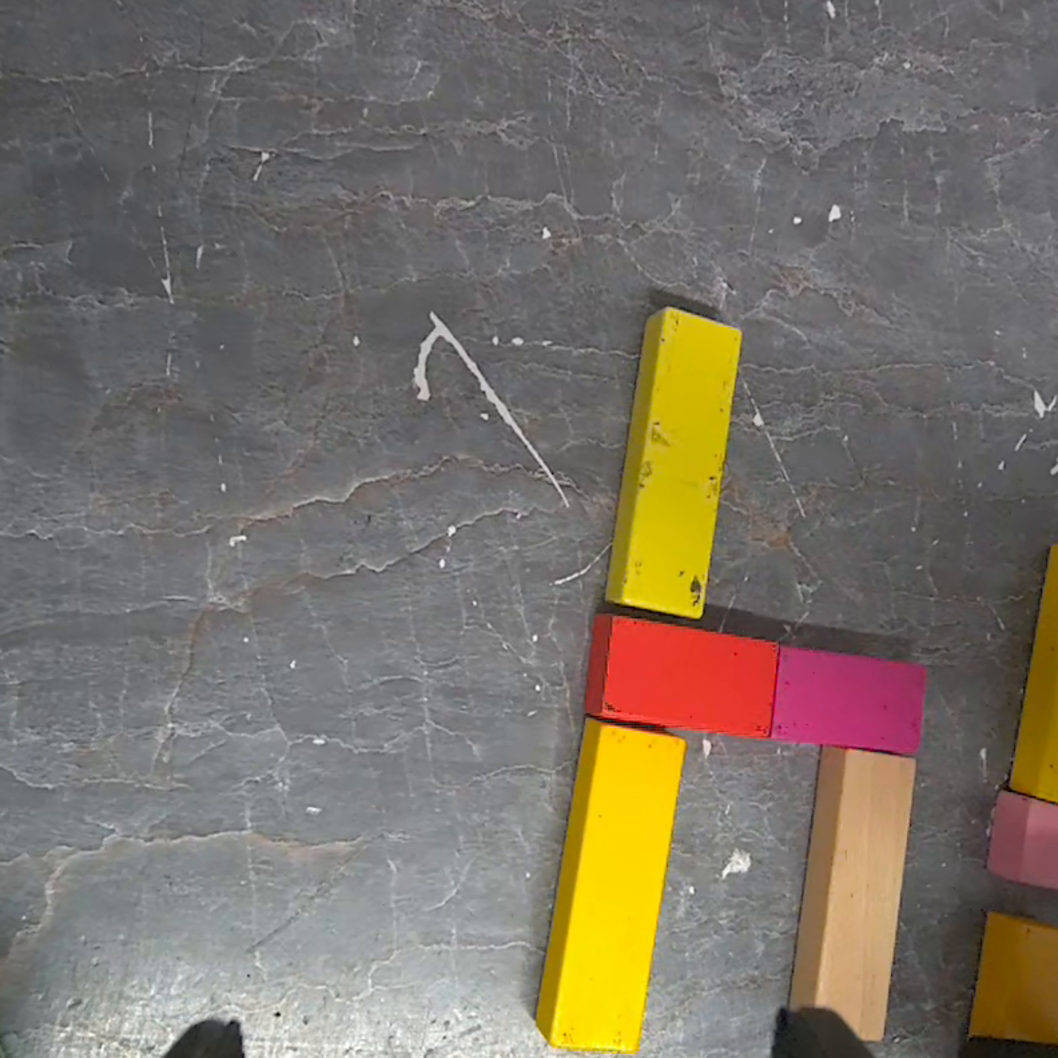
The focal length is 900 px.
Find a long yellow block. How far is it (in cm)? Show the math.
Location: (625, 763)
Edges: (561, 881), (661, 897)
Span in the image = √((661 - 561)² + (897 - 881)²) = 101 px
Actual span ≈ 3.2 cm
Depth = focal length · actual span / span in the image = 900 · 3.2 / 101 = 28.5 cm
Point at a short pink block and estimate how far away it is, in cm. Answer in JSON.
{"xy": [848, 701], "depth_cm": 29.8}
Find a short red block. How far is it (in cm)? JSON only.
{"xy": [688, 680], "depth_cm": 27.9}
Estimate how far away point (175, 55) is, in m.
0.252
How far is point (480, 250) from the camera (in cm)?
27.8
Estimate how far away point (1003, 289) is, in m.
0.343
